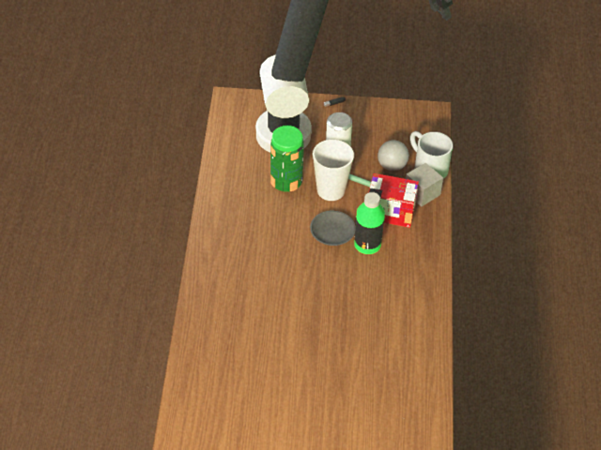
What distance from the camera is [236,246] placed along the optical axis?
2.570m

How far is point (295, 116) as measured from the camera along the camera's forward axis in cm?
269.1

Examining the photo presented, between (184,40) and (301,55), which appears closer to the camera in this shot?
(301,55)

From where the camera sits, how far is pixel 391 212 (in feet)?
8.491

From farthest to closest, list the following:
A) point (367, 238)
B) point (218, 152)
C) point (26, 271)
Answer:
point (26, 271), point (218, 152), point (367, 238)

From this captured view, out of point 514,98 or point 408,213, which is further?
point 514,98

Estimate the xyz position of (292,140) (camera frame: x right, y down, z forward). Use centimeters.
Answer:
(-1.6, -17.5, 257.3)

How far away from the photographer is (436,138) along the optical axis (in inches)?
106.05

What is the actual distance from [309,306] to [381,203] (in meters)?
0.272

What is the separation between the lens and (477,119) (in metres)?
3.839

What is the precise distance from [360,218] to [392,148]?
0.243m

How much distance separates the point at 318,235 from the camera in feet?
8.483

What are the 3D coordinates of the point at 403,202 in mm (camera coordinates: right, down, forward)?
(211, -47, 2555)

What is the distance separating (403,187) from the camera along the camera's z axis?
2.579m

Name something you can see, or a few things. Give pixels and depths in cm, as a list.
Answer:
- box (395,198): 256.1 cm
- cup (332,168): 266.6 cm

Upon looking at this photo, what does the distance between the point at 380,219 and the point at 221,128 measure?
49.1cm

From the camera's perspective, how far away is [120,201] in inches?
141.54

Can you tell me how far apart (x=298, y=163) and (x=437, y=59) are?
1.526m
